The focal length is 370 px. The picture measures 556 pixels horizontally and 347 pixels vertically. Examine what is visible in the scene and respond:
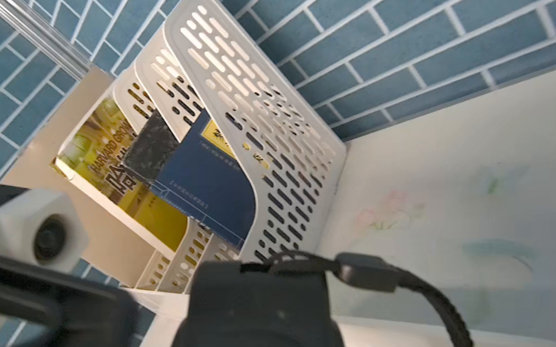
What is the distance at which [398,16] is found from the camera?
1.400 feet

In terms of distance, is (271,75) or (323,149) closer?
(271,75)

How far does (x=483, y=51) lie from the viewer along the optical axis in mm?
422

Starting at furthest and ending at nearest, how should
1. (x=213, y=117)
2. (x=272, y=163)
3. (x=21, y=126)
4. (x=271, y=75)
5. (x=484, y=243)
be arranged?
(x=21, y=126)
(x=271, y=75)
(x=272, y=163)
(x=213, y=117)
(x=484, y=243)

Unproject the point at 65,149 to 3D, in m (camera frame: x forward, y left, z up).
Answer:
(0.438, 0.267, 0.027)

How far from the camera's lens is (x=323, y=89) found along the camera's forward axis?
20.76 inches

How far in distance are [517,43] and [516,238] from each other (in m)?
0.207

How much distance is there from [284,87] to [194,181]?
0.152 meters

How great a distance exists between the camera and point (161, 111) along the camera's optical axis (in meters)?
0.433

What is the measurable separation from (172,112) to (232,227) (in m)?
0.151

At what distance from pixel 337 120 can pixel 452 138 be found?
181 mm

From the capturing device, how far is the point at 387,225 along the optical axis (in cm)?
39.3

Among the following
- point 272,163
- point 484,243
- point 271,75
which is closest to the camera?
point 484,243

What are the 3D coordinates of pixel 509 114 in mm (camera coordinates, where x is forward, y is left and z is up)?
(379, -216, 51)

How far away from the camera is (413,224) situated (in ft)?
1.220

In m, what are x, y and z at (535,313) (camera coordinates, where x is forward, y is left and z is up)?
(0.259, -0.168, -0.087)

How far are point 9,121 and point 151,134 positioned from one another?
1.113 ft

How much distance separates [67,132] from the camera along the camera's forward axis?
535mm

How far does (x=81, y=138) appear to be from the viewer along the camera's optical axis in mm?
451

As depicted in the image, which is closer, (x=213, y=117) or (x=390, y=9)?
(x=213, y=117)

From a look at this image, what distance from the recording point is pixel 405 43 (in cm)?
44.5

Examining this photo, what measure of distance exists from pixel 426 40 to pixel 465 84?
69mm
